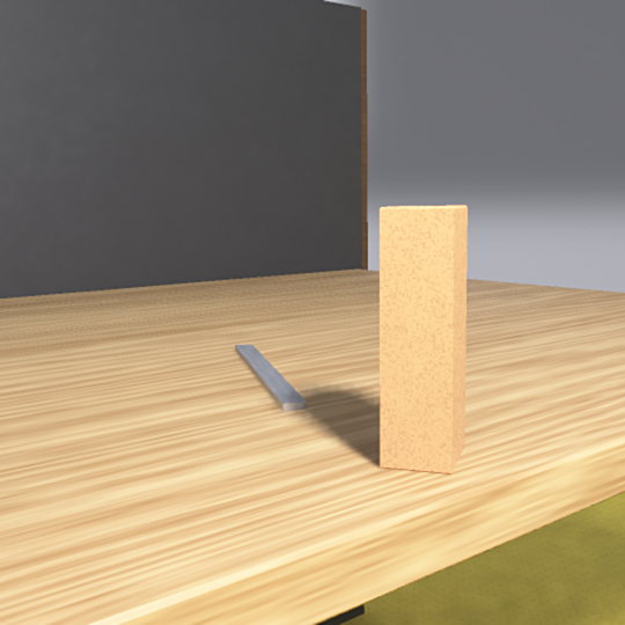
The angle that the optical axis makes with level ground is 8°.
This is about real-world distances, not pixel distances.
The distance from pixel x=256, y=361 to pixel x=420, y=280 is 0.263 meters.
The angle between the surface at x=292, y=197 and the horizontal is 90°.
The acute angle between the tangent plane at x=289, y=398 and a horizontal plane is 1°.
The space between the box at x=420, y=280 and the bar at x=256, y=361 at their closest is 0.083 meters.
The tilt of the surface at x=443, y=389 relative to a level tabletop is 90°.
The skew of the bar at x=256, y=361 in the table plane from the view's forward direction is 13°.
